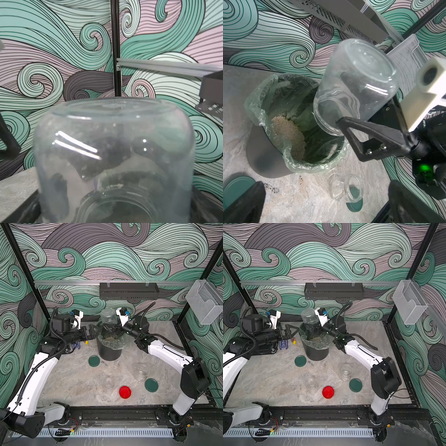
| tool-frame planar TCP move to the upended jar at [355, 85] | Right: 1 inch and up: 2 inches. |
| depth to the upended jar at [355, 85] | 5 inches. |
